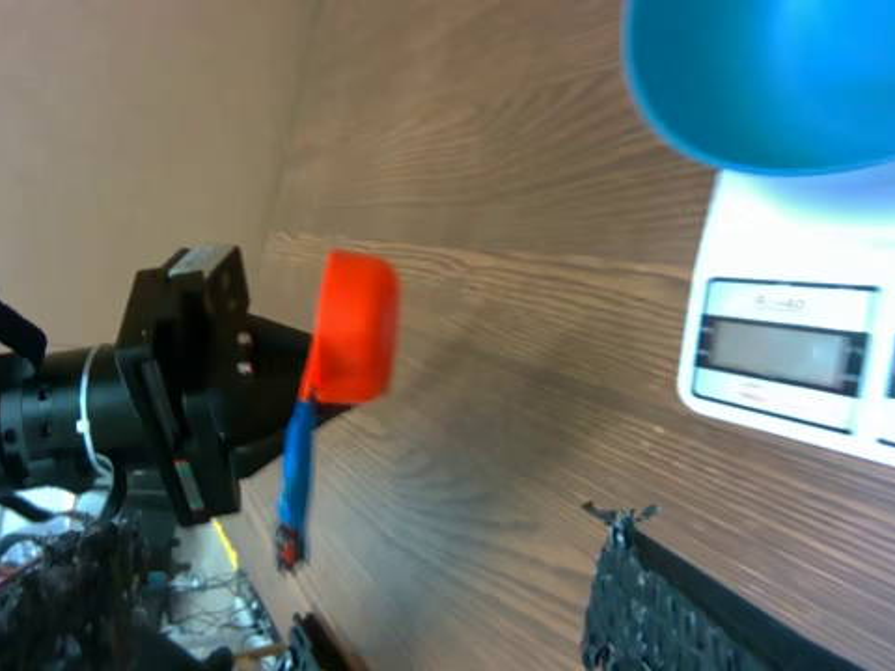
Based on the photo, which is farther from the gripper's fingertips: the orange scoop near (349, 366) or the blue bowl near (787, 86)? the blue bowl
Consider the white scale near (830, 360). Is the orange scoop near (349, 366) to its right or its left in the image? left
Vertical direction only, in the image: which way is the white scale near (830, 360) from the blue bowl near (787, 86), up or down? down
